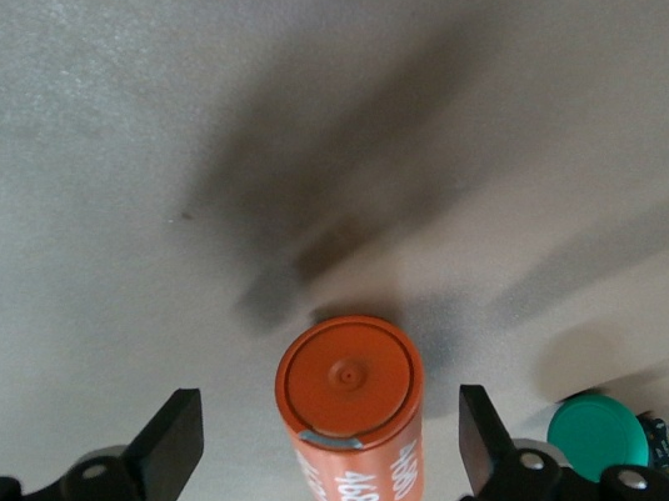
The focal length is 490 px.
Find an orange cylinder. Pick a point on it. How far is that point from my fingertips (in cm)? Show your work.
Where the fingertips would meet: pixel (332, 402), depth ≈ 16.4 cm
Orange cylinder: pixel (349, 395), depth ≈ 14.3 cm
Ahead = object depth - fingertip depth = 14.3 - 16.4 = -2.1 cm
Right of the fingertips ≈ 0.6 cm
Down from the fingertips ≈ -1.0 cm
Total distance = √(ahead² + right² + down²) = √((-2.1)² + 0.6² + (-1.0)²) = 2.4 cm
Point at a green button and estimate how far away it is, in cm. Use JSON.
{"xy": [598, 446], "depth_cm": 18.4}
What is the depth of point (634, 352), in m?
0.181
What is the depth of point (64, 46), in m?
0.102
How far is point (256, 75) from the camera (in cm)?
10.8
